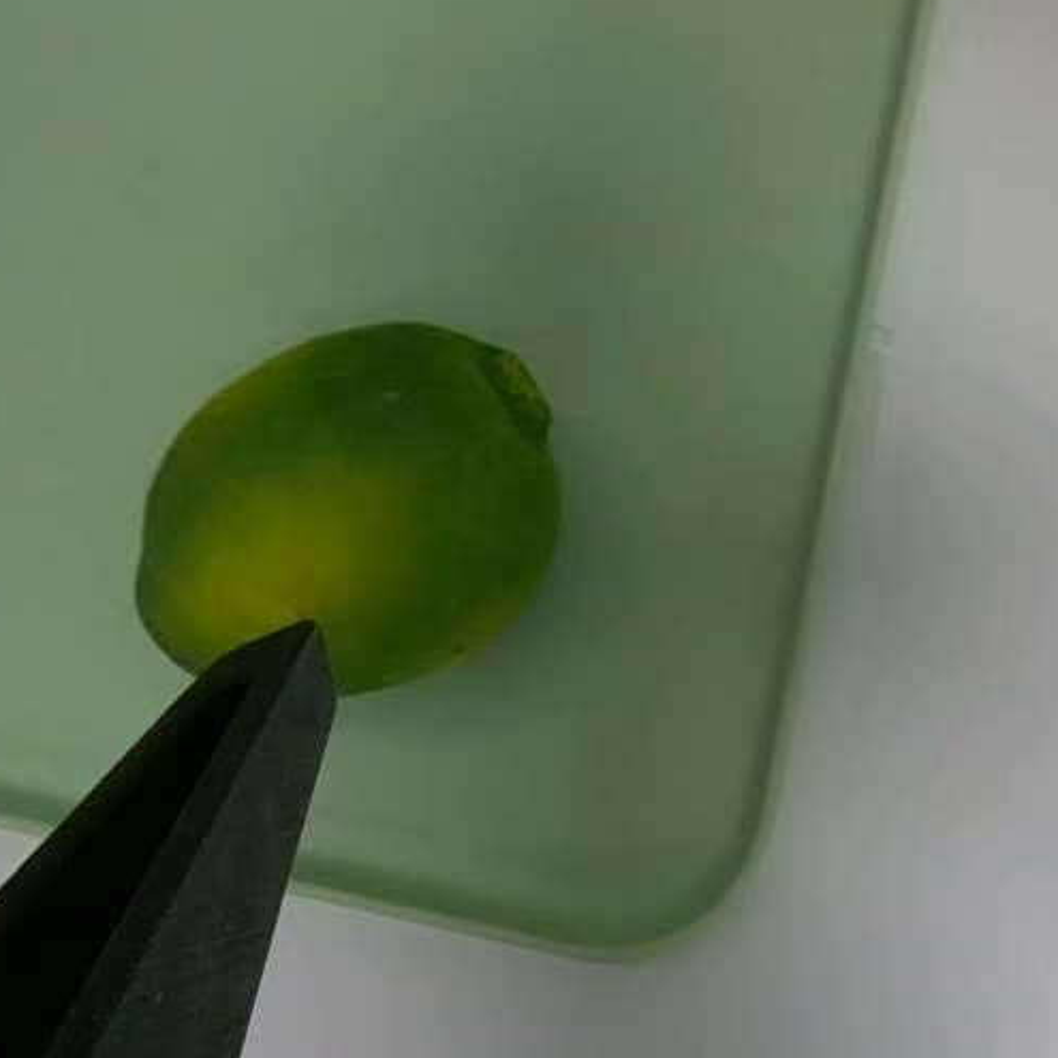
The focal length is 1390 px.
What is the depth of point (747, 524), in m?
0.295
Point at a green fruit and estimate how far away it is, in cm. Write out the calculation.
Pixel: (358, 496)
Endpoints: (154, 478), (557, 530)
Span in the image = √((557 − 154)² + (530 − 478)²) = 406 px
Real span ≈ 7.4 cm
Depth = focal length × real span ÷ span in the image = 1390 × 7.4 ÷ 406 = 25.3 cm
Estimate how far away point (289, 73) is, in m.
0.311
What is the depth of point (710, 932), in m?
0.294
